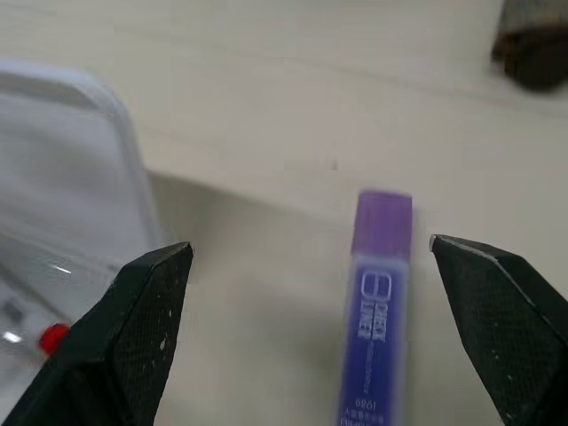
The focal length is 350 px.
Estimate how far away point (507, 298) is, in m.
0.07
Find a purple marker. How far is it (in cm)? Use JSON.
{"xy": [371, 392], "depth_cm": 12.4}
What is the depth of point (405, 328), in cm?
14.0
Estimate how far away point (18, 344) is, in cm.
16.1
